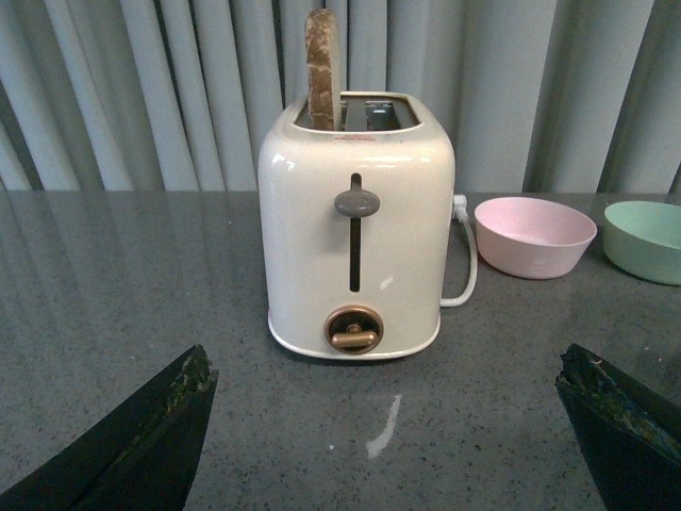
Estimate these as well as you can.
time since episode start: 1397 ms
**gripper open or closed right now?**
It's open.

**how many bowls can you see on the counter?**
There are two bowls in view.

**What's the straight-line gap from fingertip to the glossy cream toaster near (356, 228)?**
14.3cm

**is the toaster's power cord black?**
No, the toaster's cord is white.

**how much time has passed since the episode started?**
1397 ms have passed since the episode started.

